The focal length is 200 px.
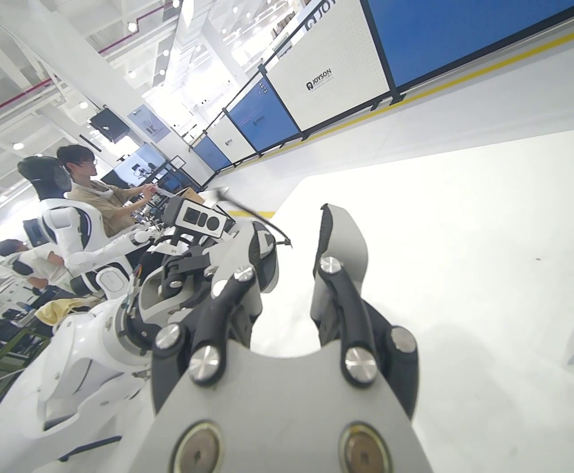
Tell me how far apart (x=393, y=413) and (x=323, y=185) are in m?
0.58

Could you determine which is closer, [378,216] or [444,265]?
[444,265]

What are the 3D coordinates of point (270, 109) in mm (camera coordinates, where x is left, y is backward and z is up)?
(457, -3104, 1757)

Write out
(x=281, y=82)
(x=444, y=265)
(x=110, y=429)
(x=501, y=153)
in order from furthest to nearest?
(x=281, y=82), (x=110, y=429), (x=501, y=153), (x=444, y=265)

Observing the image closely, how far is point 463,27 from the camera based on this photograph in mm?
1543

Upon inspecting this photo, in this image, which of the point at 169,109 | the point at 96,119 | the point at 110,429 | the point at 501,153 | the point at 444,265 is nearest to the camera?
the point at 444,265

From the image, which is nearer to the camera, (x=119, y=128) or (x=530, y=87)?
(x=530, y=87)

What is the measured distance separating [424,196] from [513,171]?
0.375ft

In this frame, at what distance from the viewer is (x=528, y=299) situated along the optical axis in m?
0.20

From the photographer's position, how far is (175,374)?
6.1 cm

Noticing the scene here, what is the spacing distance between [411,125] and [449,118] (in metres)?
0.28

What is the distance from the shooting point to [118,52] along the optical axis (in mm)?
3727

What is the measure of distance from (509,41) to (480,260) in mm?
2322

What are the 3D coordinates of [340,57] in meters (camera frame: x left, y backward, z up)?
(-0.432, -2.110, 1.747)

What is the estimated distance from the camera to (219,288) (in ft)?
0.27

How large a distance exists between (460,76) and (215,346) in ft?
8.37

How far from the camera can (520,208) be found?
0.858 feet

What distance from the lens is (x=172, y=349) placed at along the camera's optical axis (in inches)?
2.60

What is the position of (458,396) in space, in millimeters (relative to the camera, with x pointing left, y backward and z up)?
(-152, -191, -167)

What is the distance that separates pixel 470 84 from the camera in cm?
159.4

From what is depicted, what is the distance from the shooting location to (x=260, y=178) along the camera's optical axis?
325.9 cm

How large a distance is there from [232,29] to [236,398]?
604.2 centimetres

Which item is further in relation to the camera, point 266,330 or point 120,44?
point 120,44
